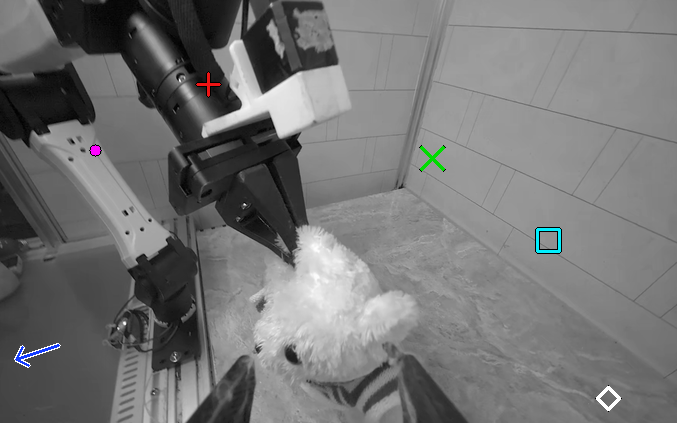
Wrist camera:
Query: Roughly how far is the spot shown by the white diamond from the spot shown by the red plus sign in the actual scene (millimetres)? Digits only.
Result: 698
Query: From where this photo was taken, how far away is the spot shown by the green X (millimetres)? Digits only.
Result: 883
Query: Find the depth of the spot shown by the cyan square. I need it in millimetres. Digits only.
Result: 630
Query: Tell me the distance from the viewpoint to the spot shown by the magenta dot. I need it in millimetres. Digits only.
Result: 323
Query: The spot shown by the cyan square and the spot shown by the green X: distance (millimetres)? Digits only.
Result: 382
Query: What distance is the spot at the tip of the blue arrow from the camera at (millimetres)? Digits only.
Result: 349
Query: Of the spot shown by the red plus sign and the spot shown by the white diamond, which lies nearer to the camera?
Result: spot shown by the red plus sign
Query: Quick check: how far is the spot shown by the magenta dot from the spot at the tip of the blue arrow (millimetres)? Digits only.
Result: 335
